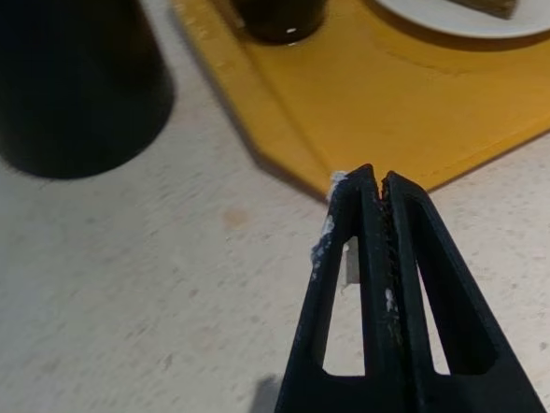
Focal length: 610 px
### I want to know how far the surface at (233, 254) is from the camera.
331 mm.

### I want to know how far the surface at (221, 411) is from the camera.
285 mm.

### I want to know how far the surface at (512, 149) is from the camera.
390 mm.

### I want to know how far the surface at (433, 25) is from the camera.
429 mm.

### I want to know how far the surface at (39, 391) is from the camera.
291 mm.

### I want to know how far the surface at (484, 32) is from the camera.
422 mm.

